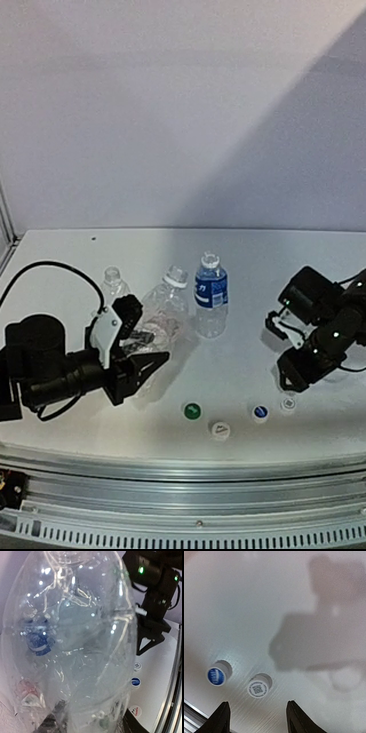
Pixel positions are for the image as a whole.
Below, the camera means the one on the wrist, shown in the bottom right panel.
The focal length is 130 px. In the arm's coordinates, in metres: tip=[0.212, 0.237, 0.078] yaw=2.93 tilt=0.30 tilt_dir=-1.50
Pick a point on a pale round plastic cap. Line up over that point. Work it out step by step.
Pale round plastic cap: at (259, 688)
Going straight down, the gripper lands at: (262, 671)
Error right in the picture ≈ -0.004 m
Error up in the picture ≈ -0.022 m
Picture right, in the arm's axes = (cos(yaw), sin(yaw)) = (cos(2.93), sin(2.93)) = (-0.978, 0.210)
Picture up, in the arm's axes = (-sin(yaw), cos(yaw)) = (-0.210, -0.978)
Move = error right × picture right + error up × picture up = -0.004 × (-0.978, 0.210) + (-0.022) × (-0.210, -0.978) = (0.009, 0.021) m
Target = tip + move = (0.212, 0.237) + (0.009, 0.021) = (0.221, 0.258) m
Length of the move = √(0.009² + 0.021²) = 0.023 m
Lined up to begin with (within 0.02 m)? 0.023 ≥ 0.02, so no
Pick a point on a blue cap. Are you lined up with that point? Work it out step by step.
Blue cap: at (217, 675)
Going straight down, the gripper lands at: (262, 671)
Error right in the picture ≈ -0.060 m
Error up in the picture ≈ -0.003 m
Picture right, in the arm's axes = (cos(yaw), sin(yaw)) = (cos(2.93), sin(2.93)) = (-0.978, 0.210)
Picture up, in the arm's axes = (-sin(yaw), cos(yaw)) = (-0.210, -0.978)
Move = error right × picture right + error up × picture up = -0.060 × (-0.978, 0.210) + (-0.003) × (-0.210, -0.978) = (0.059, -0.010) m
Target = tip + move = (0.212, 0.237) + (0.059, -0.010) = (0.271, 0.227) m
Length of the move = √(0.059² + (-0.010)²) = 0.060 m
Lined up (within 0.02 m)? 0.060 ≥ 0.02, so no
